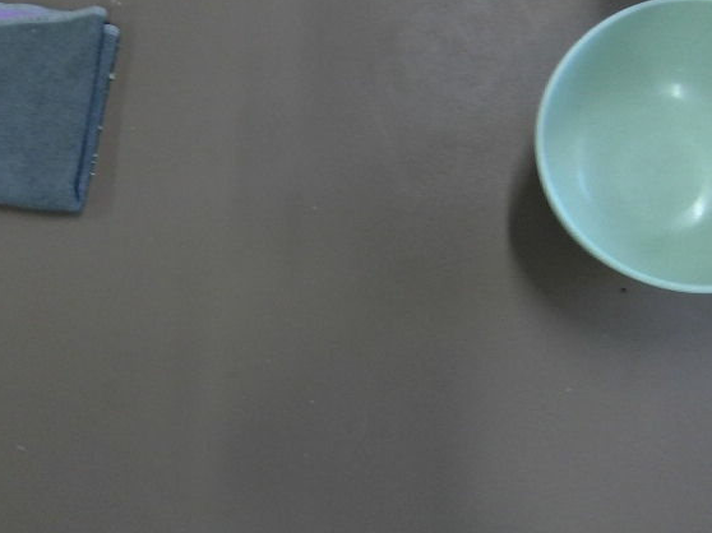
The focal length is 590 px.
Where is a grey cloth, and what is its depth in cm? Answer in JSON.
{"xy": [27, 66], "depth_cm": 35.9}
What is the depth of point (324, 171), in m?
0.334
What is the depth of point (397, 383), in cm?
31.4
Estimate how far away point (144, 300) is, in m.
0.334
